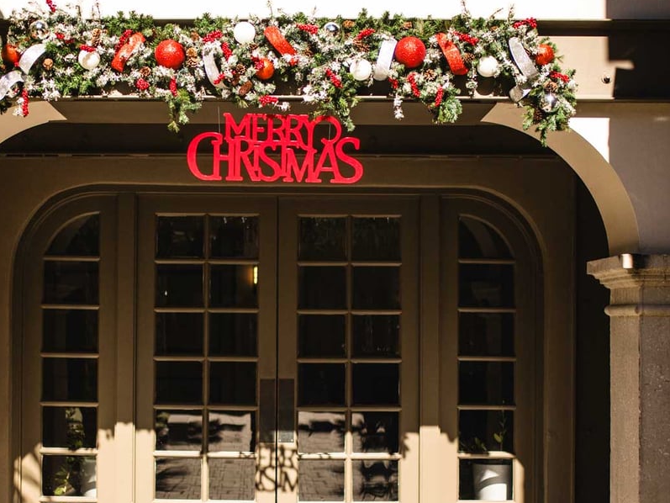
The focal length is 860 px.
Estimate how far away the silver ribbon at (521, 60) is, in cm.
466.0
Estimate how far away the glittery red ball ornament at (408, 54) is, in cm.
466.0
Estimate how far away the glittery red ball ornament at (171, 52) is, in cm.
469.5
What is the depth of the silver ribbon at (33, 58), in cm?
469.9
